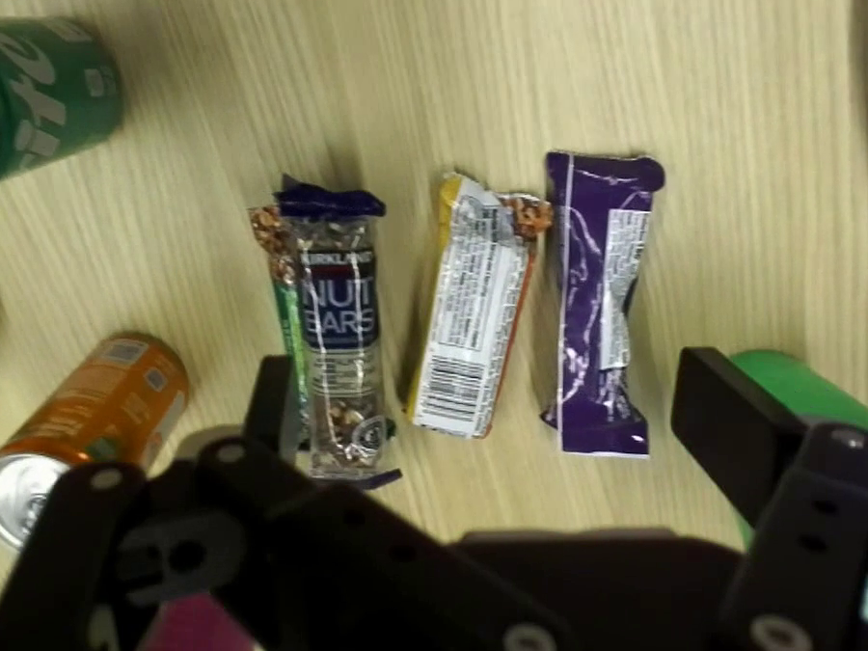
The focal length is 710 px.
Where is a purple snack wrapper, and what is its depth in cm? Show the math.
Position in the image: (602, 190)
Opposite edges: (588, 453), (605, 157)
Size in the image = √((605 - 588)² + (453 - 157)²) = 296 px
Physical size ≈ 13.3 cm
Distance from the camera = focal length × physical size / size in the image = 710 × 13.3 / 296 = 31.9 cm
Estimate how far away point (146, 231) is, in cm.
34.0
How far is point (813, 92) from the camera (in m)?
0.29
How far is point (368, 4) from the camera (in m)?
0.29
